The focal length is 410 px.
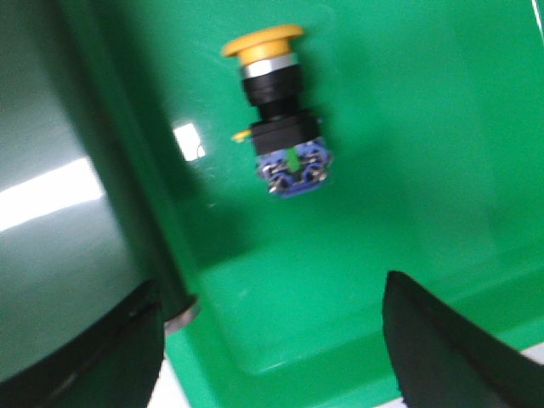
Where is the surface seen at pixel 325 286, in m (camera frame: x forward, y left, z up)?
(0.245, -0.030, -0.053)

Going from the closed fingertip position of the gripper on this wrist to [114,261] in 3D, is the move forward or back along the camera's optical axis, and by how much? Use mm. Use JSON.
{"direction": "forward", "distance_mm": 55}

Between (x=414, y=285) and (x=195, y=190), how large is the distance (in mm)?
151

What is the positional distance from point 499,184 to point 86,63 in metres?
0.228

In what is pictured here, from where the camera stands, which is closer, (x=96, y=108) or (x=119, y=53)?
(x=96, y=108)

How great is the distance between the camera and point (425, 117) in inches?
9.18

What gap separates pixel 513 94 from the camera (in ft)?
0.766

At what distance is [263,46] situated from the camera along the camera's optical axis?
0.658 ft

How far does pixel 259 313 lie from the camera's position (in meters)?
0.244

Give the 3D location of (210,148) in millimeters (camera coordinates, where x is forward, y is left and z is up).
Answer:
(227, 36, 26)

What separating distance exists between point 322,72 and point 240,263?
116mm

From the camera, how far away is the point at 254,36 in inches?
7.83

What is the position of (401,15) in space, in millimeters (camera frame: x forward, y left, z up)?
(225, -68, 96)

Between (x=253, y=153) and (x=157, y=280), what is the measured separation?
0.086 m

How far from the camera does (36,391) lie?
0.066 m

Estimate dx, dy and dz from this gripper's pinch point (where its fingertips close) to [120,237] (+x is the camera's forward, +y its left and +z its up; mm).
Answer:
(56, 65, 14)

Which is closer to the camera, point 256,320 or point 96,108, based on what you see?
point 96,108

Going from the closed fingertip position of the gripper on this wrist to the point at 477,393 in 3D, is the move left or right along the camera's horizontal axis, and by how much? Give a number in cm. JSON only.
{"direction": "right", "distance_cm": 3.2}

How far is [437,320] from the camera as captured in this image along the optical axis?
0.087 m

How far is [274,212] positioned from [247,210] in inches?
0.61

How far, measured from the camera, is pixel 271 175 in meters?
0.212

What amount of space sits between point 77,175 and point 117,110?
2.33 inches

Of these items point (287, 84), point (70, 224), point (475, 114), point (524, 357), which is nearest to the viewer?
point (524, 357)

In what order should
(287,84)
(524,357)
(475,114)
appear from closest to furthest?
(524,357), (287,84), (475,114)

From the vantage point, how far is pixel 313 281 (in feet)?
0.800

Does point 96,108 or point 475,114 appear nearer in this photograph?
point 96,108

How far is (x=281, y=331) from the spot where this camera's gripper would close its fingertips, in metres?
0.139
